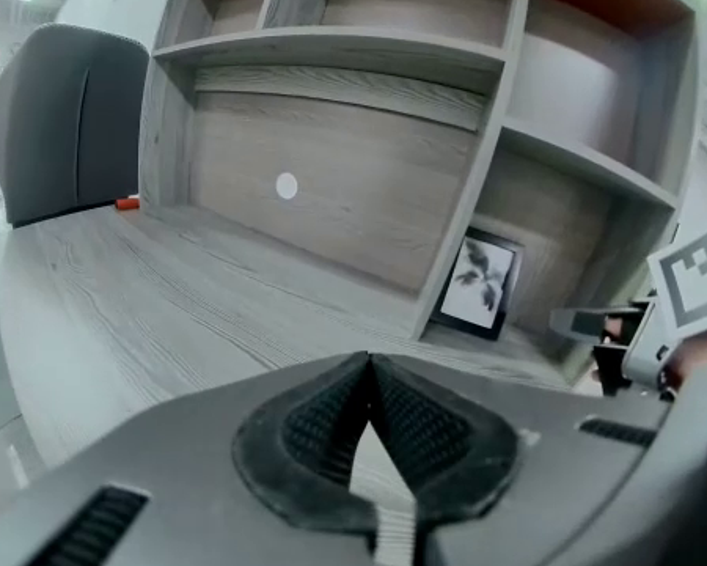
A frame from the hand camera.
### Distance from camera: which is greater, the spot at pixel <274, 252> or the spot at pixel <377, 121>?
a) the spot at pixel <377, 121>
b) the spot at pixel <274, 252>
b

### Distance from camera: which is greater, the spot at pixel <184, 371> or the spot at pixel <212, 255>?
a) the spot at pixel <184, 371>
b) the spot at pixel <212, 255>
b

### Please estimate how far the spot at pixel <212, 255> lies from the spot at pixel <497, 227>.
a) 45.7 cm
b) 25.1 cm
a

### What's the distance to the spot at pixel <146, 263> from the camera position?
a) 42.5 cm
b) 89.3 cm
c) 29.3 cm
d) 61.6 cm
c

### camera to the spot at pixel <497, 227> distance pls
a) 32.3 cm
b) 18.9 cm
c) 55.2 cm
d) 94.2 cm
a

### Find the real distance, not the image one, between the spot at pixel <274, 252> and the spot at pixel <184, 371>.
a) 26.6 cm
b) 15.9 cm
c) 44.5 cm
a

